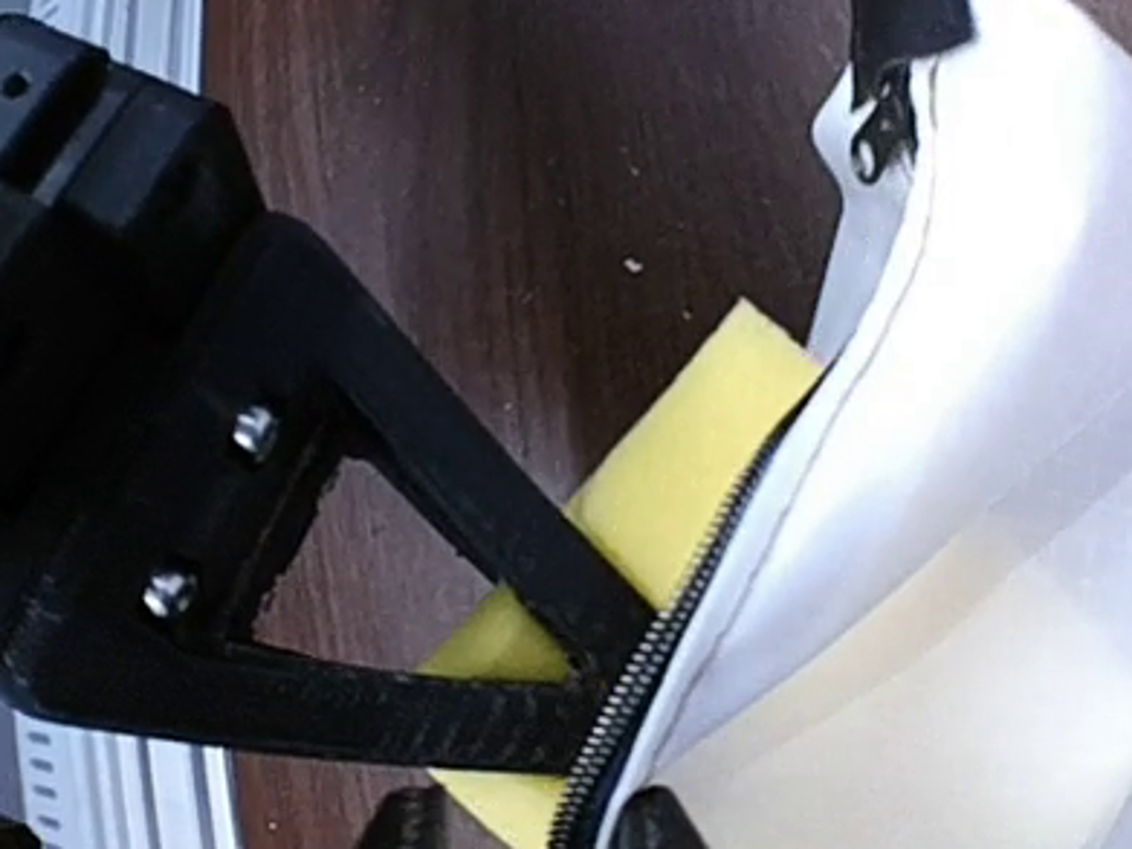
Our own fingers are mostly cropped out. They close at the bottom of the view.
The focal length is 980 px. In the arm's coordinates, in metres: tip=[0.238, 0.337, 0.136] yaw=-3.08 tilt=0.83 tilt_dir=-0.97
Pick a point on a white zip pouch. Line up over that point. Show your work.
White zip pouch: at (982, 685)
Going straight down, the gripper lands at: (809, 685)
Offset right in the image: about 0.041 m
Offset up in the image: about 0.005 m
Image right, in the arm's axes = (cos(yaw), sin(yaw)) = (cos(-3.08), sin(-3.08)) = (-0.998, -0.062)
Image up, in the arm's axes = (-sin(yaw), cos(yaw)) = (0.062, -0.998)
Move = offset right * image right + offset up * image up = 0.041 * (-0.998, -0.062) + 0.005 * (0.062, -0.998) = (-0.041, -0.008) m
Goal = tip + move = (0.238, 0.337) + (-0.041, -0.008) = (0.197, 0.329) m
Length of the move = sqrt((-0.041)^2 + (-0.008)^2) = 0.042 m
Already lined up (within 0.02 m)? 0.042 >= 0.02, so no
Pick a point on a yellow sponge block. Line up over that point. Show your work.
Yellow sponge block: at (649, 505)
Going straight down, the gripper lands at: (809, 685)
Offset right in the image: about 0.005 m, after correcting for the viewing angle (in raw pixels, the point is left of the landing spot)
Offset up in the image: about 0.035 m
Image right, in the arm's axes = (cos(yaw), sin(yaw)) = (cos(-3.08), sin(-3.08)) = (-0.998, -0.062)
Image up, in the arm's axes = (-sin(yaw), cos(yaw)) = (0.062, -0.998)
Move = offset right * image right + offset up * image up = 0.005 * (-0.998, -0.062) + 0.035 * (0.062, -0.998) = (-0.003, -0.035) m
Goal = tip + move = (0.238, 0.337) + (-0.003, -0.035) = (0.235, 0.302) m
Length of the move = sqrt((-0.003)^2 + (-0.035)^2) = 0.035 m
Already lined up (within 0.02 m)? 0.035 >= 0.02, so no
